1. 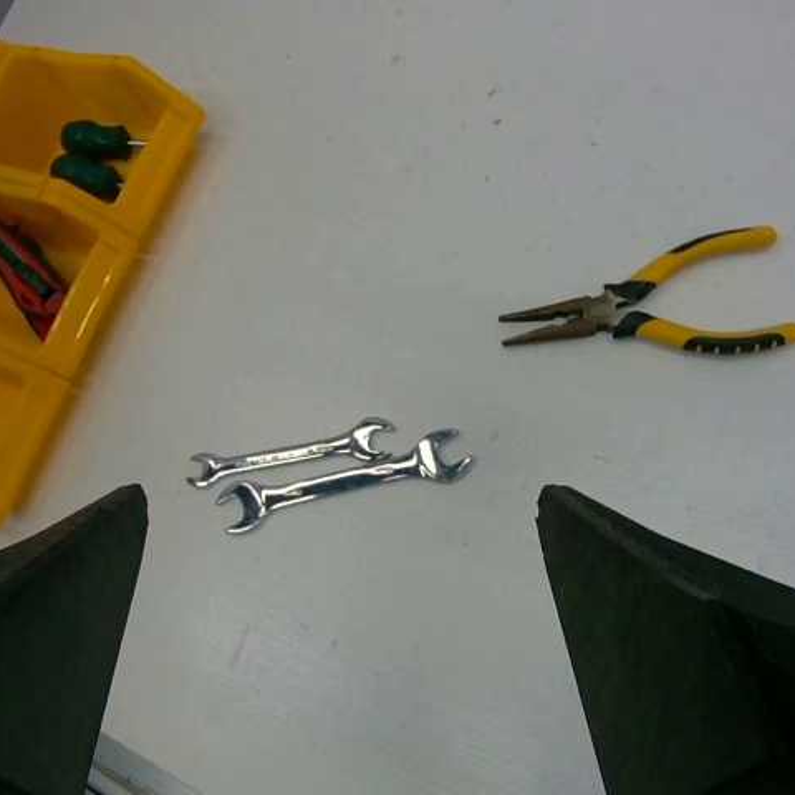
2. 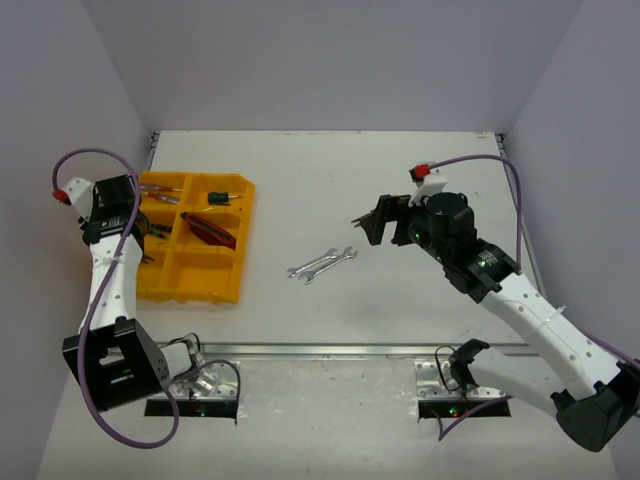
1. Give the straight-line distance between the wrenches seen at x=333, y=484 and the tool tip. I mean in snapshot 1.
Roughly 27.5 cm.
